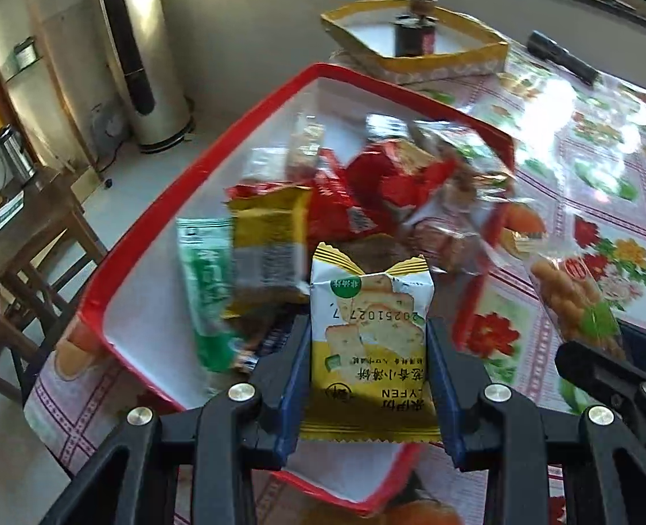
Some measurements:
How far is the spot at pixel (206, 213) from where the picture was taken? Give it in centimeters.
About 23.7 centimeters.
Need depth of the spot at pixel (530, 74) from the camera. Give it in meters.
Close to 0.400 meters.
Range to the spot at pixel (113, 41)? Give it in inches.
It's roughly 49.7 inches from the lens.
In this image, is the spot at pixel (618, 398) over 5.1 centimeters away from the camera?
yes
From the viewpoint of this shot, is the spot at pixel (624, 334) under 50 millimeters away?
no
